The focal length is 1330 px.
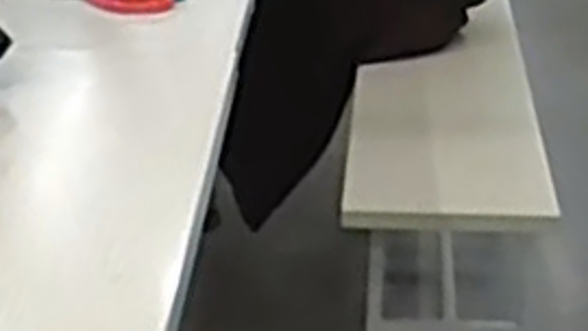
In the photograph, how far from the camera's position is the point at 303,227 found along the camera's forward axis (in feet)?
7.719

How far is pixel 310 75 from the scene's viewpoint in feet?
7.565

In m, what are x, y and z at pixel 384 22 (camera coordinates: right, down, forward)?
(0.152, -0.240, 2.240)

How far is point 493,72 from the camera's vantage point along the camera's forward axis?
7.109 ft

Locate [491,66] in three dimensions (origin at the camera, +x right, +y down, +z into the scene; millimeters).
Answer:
(321, -162, 2194)

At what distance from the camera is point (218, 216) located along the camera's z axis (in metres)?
2.523

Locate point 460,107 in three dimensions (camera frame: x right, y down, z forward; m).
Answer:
(0.248, -0.087, 2.008)

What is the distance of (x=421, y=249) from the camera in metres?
2.427

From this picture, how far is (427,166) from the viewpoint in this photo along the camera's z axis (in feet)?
6.116

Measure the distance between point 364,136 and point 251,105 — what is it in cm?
46.6

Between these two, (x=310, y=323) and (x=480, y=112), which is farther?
(x=310, y=323)

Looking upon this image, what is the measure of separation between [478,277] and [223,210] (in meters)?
0.508

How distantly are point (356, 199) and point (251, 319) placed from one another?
467mm

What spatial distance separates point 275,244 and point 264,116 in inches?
9.00

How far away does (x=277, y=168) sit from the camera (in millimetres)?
2375

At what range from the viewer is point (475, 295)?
2.555 meters

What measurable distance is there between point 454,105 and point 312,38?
363mm

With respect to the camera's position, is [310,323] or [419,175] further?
[310,323]

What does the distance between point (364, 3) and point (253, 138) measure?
12.87 inches

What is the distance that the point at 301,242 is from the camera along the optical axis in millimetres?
2335
